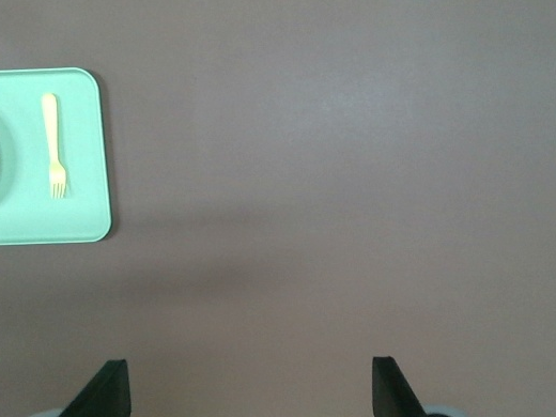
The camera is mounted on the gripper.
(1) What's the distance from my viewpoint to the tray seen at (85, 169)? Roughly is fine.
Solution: About 64 centimeters from the camera.
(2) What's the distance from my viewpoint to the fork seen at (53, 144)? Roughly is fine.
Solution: About 64 centimeters from the camera.
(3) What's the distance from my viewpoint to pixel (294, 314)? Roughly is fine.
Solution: About 68 centimeters from the camera.
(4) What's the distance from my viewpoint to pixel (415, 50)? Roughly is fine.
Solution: About 61 centimeters from the camera.
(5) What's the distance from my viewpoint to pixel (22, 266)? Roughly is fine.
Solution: About 67 centimeters from the camera.
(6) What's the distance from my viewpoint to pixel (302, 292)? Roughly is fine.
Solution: About 67 centimeters from the camera.
